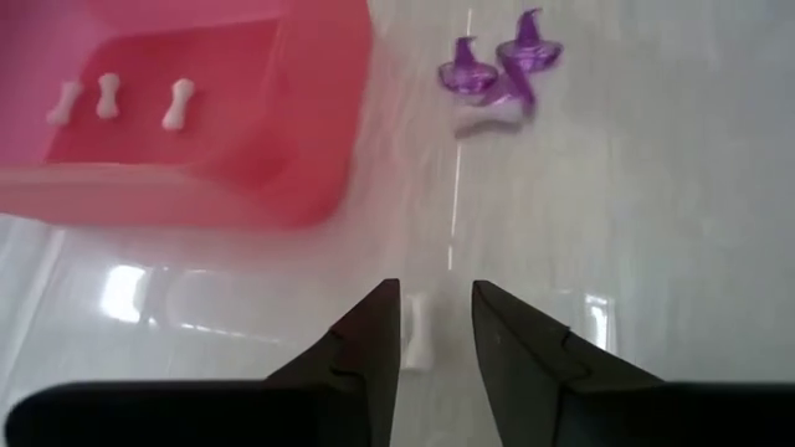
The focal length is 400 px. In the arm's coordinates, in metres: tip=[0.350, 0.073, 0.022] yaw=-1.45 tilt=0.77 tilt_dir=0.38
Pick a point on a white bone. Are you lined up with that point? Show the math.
White bone: at (416, 334)
Where the gripper would land if lowered straight down: (451, 313)
Gap right in the image ≈ -0.012 m
Gap up in the image ≈ -0.007 m
Image right, in the arm's axes = (cos(yaw), sin(yaw)) = (cos(-1.45), sin(-1.45)) = (0.121, -0.993)
Image up, in the arm's axes = (-sin(yaw), cos(yaw)) = (0.993, 0.121)
Move = gap right × image right + gap up × image up = -0.012 × (0.121, -0.993) + (-0.007) × (0.993, 0.121) = (-0.008, 0.011) m
Goal = tip + move = (0.350, 0.073) + (-0.008, 0.011) = (0.342, 0.084) m
Distance to move = √((-0.008)² + 0.011²) = 0.014 m
Lined up (within 0.02 m)? 0.014 < 0.02, so yes
